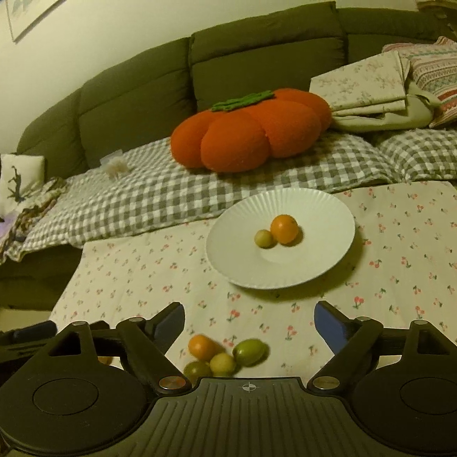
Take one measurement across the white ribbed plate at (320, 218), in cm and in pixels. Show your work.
True size ≈ 20.5 cm
Edges: (207, 256), (354, 221)
Apparent size = √((354 - 207)² + (256 - 221)²) = 151 px
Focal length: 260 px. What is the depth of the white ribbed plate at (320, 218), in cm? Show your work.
Depth = focal length · true size / apparent size = 260 · 20.5 / 151 = 35.3 cm
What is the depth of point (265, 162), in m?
0.498
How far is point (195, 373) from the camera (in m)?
0.242
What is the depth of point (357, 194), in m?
0.412
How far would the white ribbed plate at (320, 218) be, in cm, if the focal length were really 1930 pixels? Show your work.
Depth = focal length · true size / apparent size = 1930 · 20.5 / 151 = 262.0 cm
